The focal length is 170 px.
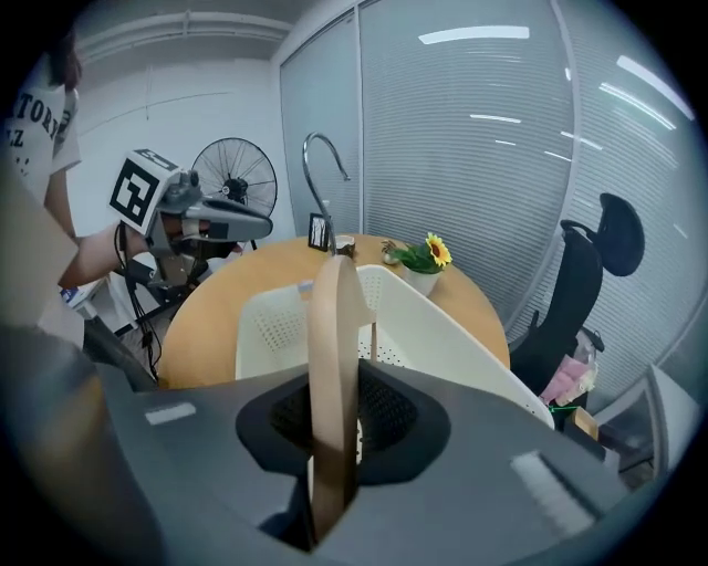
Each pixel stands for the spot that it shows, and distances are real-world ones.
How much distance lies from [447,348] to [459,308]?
9.86 inches

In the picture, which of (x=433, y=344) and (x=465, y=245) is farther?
(x=465, y=245)

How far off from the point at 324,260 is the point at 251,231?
450mm

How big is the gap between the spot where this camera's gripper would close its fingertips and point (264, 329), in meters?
0.204

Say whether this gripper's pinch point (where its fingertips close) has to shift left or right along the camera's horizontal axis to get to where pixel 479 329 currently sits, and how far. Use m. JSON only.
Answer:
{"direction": "right", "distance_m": 0.309}

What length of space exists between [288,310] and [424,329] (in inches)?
8.67

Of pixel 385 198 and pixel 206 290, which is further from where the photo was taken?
pixel 385 198

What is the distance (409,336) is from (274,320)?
23.1 cm

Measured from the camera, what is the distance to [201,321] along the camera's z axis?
1.156ft

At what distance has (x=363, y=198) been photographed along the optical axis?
41.34 inches

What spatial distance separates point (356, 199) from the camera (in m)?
1.091

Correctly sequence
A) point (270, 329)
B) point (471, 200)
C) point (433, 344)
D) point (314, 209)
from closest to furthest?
point (433, 344), point (270, 329), point (471, 200), point (314, 209)

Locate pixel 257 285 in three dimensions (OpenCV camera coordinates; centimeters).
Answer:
(-30.2, 1.6, 49.1)

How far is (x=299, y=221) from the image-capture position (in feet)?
5.935

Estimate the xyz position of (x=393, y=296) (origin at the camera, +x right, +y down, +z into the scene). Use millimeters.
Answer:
(73, 29, 292)

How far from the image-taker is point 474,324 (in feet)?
1.146

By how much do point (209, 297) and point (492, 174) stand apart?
3.774ft

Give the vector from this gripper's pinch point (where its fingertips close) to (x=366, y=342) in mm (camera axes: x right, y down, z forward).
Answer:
(36, 70, 217)

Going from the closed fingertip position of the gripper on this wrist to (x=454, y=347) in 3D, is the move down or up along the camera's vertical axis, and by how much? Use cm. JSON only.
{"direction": "down", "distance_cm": 3.4}

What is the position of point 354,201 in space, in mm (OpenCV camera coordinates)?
(16, -557, 1113)

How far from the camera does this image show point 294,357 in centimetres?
29.5

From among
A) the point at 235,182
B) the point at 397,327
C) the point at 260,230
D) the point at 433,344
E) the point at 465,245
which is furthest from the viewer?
the point at 235,182

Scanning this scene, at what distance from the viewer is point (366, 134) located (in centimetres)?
81.5

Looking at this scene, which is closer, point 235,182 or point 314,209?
point 235,182

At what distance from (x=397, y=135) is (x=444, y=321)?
975 millimetres

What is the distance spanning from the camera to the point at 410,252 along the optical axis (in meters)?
0.397

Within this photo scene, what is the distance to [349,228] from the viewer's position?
4.164ft
